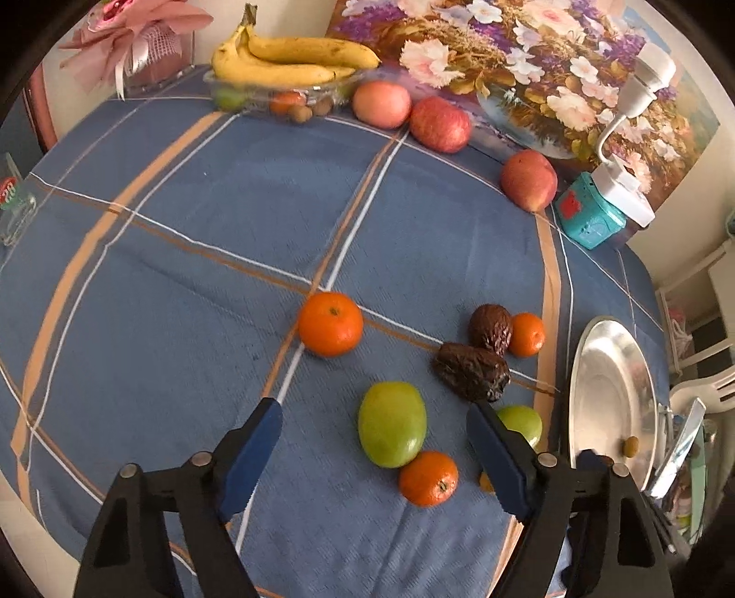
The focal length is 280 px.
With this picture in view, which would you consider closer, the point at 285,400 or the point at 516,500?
the point at 516,500

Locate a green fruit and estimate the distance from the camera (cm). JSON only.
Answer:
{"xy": [392, 422], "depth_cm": 14.1}

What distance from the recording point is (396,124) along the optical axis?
0.280 m

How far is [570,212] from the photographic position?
0.298m

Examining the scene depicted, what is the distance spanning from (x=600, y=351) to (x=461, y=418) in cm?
21.1

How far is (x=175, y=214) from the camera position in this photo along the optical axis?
181mm

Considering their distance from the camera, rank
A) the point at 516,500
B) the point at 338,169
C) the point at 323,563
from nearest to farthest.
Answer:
the point at 516,500
the point at 323,563
the point at 338,169

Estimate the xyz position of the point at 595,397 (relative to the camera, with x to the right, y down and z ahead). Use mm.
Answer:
(240, 80, 226)

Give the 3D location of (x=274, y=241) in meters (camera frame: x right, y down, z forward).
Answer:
(-0.072, -0.060, 0.195)

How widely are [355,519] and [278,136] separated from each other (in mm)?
341

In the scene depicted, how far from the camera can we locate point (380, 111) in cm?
25.9

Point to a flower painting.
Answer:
(528,69)

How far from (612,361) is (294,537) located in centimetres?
36.8

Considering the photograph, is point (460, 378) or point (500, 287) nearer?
point (460, 378)

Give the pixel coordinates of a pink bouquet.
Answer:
[133, 41]

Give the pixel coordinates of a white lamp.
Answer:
(619, 188)

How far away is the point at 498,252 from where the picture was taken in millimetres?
246

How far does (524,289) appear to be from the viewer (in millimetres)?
238

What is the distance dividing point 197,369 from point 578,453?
1.067 feet

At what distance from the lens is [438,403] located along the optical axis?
18.3cm

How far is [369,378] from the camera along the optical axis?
0.178 metres
